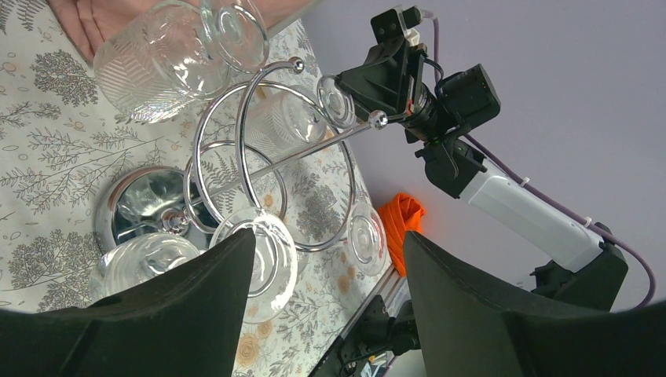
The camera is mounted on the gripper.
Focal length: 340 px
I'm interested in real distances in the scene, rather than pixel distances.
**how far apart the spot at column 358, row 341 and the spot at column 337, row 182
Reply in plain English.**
Looks like 329 mm.

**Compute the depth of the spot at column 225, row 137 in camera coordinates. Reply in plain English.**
Approximately 524 mm.

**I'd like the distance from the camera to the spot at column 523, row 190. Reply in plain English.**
Roughly 449 mm from the viewpoint.

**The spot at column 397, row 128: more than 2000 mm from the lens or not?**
No

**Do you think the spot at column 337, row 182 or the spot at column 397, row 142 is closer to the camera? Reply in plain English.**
The nearer one is the spot at column 337, row 182.

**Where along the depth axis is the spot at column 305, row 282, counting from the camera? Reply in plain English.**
It's roughly 588 mm from the lens.

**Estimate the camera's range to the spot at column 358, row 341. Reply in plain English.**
Somewhere near 646 mm.

